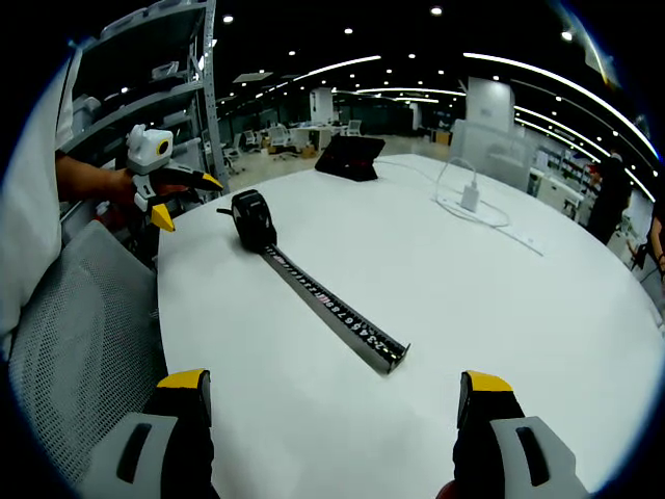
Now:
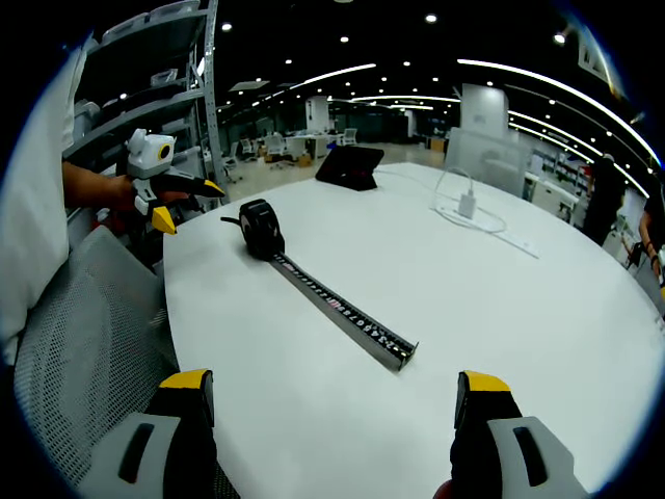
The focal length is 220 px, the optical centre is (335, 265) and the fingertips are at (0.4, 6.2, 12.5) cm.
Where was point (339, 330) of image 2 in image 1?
[327, 327]
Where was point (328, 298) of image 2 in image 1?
[317, 293]
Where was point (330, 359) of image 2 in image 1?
[316, 358]
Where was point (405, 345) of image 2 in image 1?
[396, 346]
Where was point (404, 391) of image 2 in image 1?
[397, 393]
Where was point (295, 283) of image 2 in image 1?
[285, 276]
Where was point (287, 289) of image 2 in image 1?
[277, 283]
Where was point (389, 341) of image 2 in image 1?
[378, 341]
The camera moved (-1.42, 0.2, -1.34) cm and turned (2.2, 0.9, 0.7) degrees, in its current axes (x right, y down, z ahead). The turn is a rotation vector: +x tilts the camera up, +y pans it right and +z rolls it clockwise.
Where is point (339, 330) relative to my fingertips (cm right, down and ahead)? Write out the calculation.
Same point in image 1: (327, 327)
Lens distortion: small
Without the rotation = (327, 327) rotated by (-2.2, -0.9, -0.7) degrees = (324, 336)
Parallax in x = 324 - 339 = -15 px
Pixels from centre = 324 - 335 = -11 px
Depth = (focal length * move right - pixels from centre * move ahead) / parallax = (220 * (-1.42) - (-11) * (-1.34)) / (-15) = (-312.4 - 14.74) / (-15) = -327.14 / (-15) = 21.8 cm
Right of the camera ~ 0.4 cm
Down from the camera ~ 6.6 cm
From the fingertips = (right, down, depth) - fingertips = (0.4, 6.6, 21.8) - (0.4, 6.2, 12.5) = (0.0, 0.4, 9.3) cm
Between the fingers? no
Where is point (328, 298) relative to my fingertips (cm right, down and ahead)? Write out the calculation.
Same point in image 1: (317, 293)
Lens distortion: small
Without the rotation = (317, 293) rotated by (-2.2, -0.9, -0.7) degrees = (314, 302)
Parallax in x = 314 - 328 = -14 px
Pixels from centre = 314 - 335 = -21 px
Depth = (focal length * move right - pixels from centre * move ahead) / parallax = (220 * (-1.42) - (-21) * (-1.34)) / (-14) = (-312.4 - 28.14) / (-14) = -340.54 / (-14) = 24.3 cm
Right of the camera ~ -0.7 cm
Down from the camera ~ 3.8 cm
From the fingertips = (right, down, depth) - fingertips = (-0.7, 3.8, 24.3) - (0.4, 6.2, 12.5) = (-1.1, -2.4, 11.8) cm
Between the fingers? no
